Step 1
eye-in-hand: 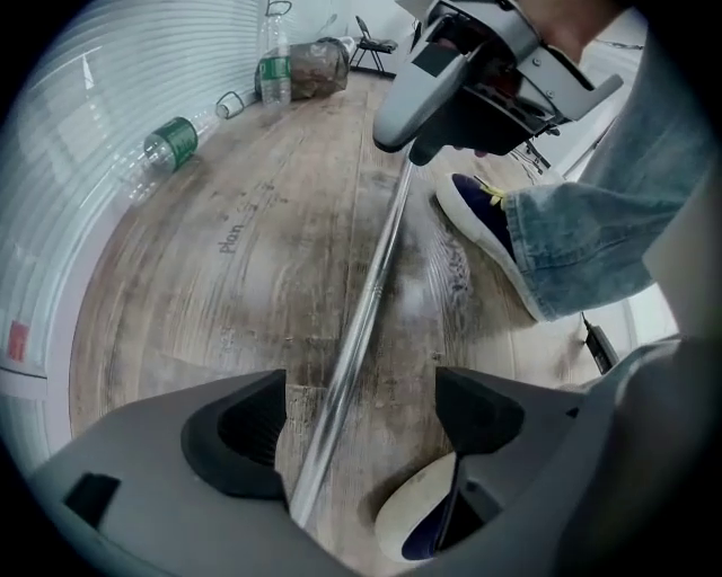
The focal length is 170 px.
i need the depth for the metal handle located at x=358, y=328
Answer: 136 mm
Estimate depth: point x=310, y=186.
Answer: 194 mm
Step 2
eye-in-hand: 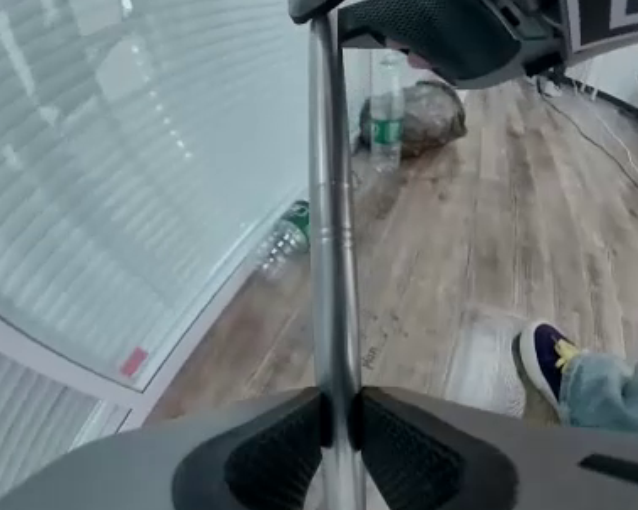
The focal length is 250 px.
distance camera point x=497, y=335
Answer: 391 mm
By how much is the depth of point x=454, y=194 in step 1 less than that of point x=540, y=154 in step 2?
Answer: 570 mm
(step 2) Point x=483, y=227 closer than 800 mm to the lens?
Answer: yes
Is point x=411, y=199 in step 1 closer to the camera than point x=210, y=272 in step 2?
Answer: yes
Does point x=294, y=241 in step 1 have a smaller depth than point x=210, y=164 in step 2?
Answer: yes
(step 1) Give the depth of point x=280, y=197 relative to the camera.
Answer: 179 mm
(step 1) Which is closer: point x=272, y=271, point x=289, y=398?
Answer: point x=289, y=398
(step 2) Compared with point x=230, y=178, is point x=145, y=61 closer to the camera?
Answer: yes
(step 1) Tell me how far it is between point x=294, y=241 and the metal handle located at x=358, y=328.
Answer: 104 mm
